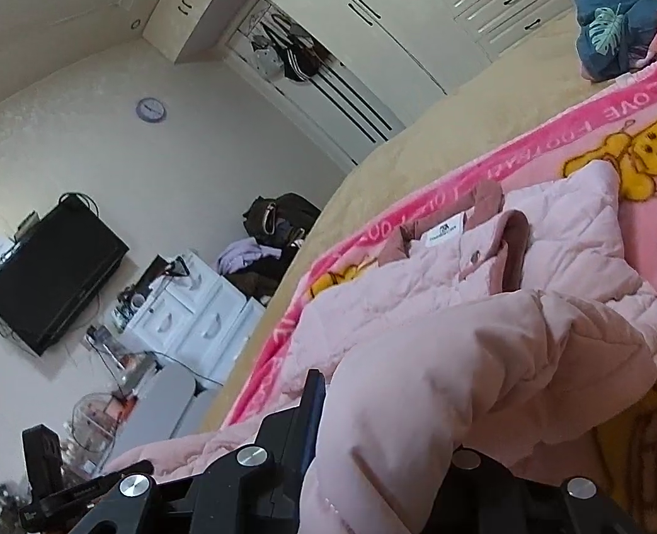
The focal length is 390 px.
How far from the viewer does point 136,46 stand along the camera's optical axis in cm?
268.9

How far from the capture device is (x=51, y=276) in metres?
1.597

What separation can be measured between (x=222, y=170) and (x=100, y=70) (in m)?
1.369

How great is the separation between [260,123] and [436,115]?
2.262 metres

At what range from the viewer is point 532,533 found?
0.183 feet

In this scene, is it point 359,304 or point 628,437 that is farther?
point 359,304

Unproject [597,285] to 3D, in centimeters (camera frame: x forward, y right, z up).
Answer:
(26.5, 22.3, -1.3)

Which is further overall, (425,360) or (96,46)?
(96,46)

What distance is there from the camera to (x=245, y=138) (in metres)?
3.092

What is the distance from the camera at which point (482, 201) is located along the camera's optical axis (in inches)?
20.95

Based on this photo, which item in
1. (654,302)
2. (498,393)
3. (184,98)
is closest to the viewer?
(498,393)

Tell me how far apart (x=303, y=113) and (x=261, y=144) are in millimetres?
623

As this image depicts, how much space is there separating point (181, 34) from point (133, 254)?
1.988 meters

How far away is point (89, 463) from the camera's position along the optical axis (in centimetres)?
134.7

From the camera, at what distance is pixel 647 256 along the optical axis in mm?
271

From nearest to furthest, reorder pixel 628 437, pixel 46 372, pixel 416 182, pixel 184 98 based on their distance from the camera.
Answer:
pixel 628 437, pixel 416 182, pixel 46 372, pixel 184 98

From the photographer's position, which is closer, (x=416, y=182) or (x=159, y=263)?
(x=416, y=182)

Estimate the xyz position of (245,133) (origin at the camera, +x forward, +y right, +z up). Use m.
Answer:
(3.122, -0.720, 1.141)

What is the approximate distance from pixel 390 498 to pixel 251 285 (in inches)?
78.72

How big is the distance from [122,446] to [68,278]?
0.895 metres

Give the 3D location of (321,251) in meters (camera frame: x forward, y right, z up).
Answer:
(1.213, -0.022, 0.047)

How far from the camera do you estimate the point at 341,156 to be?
3.707 meters

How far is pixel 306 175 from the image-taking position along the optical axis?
3405mm
